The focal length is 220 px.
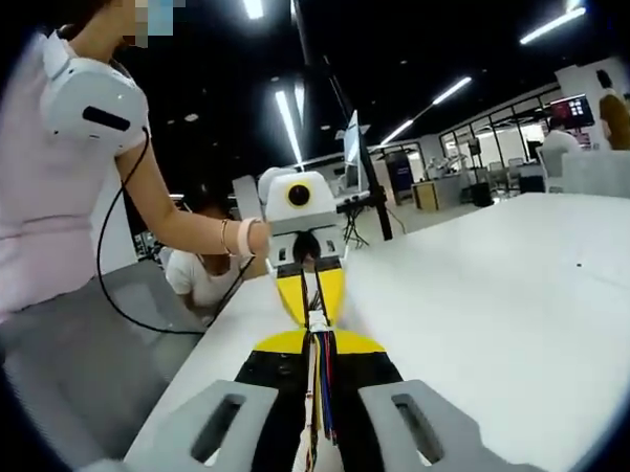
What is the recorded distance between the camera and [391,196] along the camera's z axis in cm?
479.8

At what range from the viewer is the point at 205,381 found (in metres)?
0.20

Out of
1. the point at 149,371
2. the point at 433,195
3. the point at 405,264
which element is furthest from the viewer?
the point at 433,195

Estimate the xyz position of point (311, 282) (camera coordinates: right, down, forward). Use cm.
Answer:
(-0.7, 9.8, 46.3)

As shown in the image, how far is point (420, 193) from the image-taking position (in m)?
4.67

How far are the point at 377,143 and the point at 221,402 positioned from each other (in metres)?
5.26

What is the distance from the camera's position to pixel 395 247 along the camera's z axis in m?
0.55

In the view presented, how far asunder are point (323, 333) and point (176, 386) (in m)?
0.24

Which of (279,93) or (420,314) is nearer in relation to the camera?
(420,314)

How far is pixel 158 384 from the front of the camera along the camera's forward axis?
0.657 feet

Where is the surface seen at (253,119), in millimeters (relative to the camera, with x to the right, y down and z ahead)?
(-1005, -1885, 3127)

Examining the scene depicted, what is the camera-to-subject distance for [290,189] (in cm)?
22.4

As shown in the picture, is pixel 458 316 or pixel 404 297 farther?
pixel 404 297

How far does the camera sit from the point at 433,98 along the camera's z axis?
139.01 inches

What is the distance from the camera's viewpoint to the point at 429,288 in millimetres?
295

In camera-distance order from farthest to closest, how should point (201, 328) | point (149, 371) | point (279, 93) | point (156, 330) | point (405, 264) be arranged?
point (279, 93) > point (405, 264) > point (201, 328) > point (156, 330) > point (149, 371)

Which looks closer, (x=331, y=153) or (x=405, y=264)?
(x=405, y=264)

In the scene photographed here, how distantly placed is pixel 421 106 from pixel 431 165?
146.9cm

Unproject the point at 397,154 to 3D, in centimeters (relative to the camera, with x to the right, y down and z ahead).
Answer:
(193.7, -191.1, 466.5)

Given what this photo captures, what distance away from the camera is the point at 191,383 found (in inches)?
7.86

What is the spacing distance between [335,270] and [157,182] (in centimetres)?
39.3

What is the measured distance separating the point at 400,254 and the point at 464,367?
0.36 meters

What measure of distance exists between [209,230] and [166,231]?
103 mm
